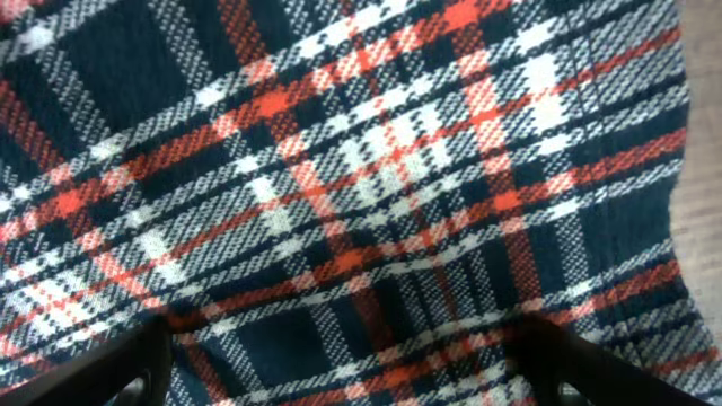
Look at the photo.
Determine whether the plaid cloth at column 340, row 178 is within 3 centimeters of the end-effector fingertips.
No
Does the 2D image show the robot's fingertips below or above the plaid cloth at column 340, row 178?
Below
